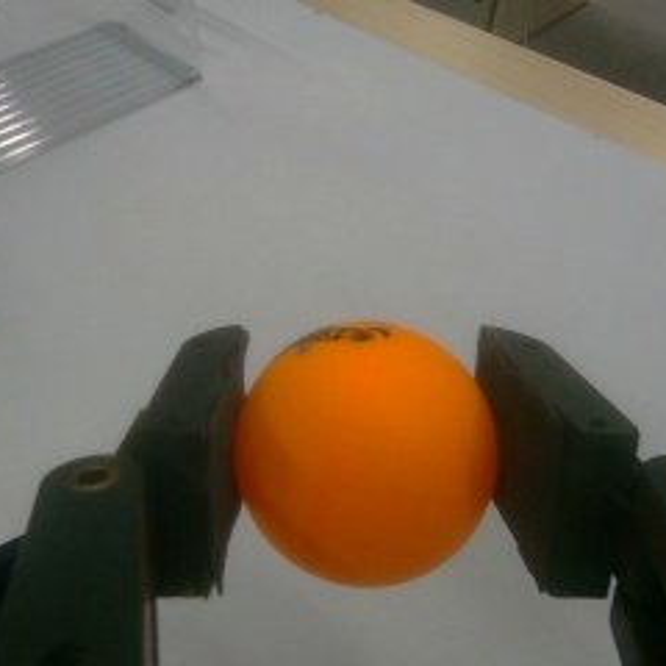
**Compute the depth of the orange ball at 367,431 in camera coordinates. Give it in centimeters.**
~7 cm

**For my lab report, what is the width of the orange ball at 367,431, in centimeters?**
~3 cm

